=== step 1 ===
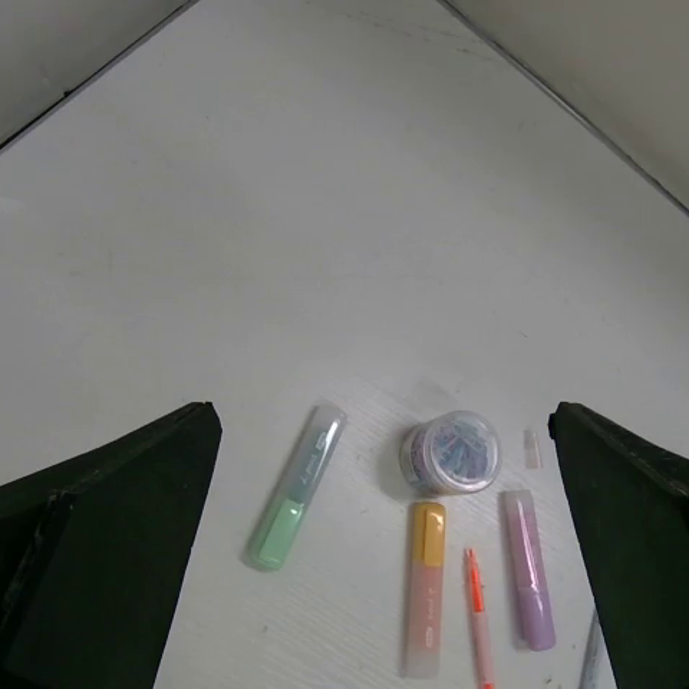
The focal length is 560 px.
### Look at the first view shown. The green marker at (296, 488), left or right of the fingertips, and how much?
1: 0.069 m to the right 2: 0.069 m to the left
2: 0.069 m to the left

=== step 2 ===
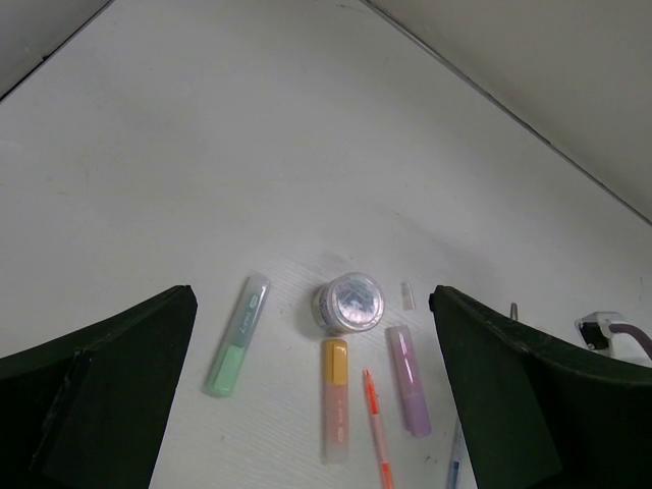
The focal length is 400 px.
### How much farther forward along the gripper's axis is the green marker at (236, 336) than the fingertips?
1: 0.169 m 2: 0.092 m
2: 0.092 m

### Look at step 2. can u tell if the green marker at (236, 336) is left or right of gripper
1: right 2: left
2: left

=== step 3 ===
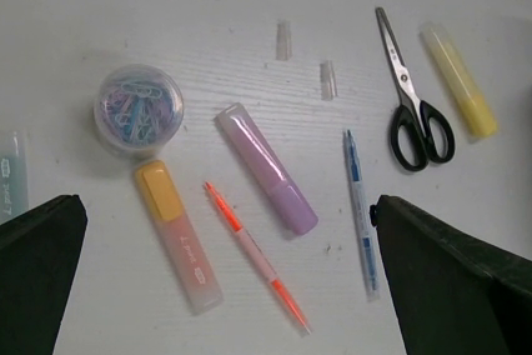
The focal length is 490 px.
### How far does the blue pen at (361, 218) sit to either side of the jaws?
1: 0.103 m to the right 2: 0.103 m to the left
1: 0.103 m to the right

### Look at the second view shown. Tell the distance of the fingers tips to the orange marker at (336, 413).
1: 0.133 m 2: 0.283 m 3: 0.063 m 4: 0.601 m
2: 0.283 m

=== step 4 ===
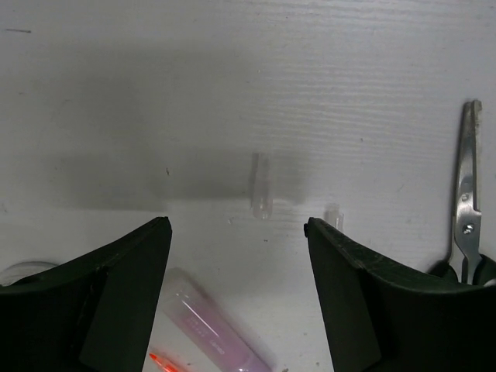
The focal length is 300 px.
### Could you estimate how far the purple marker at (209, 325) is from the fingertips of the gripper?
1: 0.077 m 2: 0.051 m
1: 0.077 m

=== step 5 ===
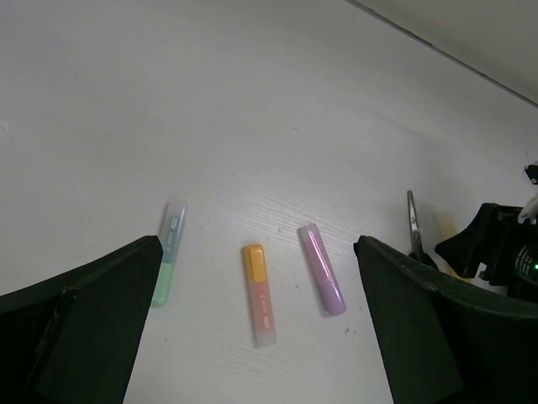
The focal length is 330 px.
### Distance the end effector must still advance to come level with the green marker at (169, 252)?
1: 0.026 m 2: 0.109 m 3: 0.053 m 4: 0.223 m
2: 0.109 m

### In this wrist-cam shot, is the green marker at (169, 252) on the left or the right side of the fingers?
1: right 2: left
2: left

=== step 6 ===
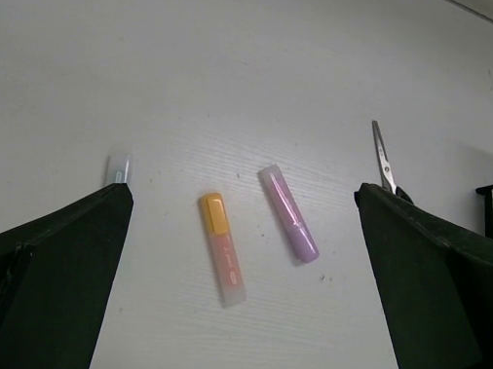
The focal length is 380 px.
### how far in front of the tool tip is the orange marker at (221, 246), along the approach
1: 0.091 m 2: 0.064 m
1: 0.091 m

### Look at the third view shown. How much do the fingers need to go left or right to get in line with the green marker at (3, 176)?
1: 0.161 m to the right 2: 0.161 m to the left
2: 0.161 m to the left

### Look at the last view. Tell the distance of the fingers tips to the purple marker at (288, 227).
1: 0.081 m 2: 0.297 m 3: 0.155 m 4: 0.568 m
2: 0.297 m

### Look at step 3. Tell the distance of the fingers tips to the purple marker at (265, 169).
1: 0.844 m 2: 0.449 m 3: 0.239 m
3: 0.239 m

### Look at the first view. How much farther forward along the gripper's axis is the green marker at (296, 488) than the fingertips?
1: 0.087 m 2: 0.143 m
1: 0.087 m

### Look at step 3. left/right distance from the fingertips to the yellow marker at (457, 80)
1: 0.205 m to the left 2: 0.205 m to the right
2: 0.205 m to the right

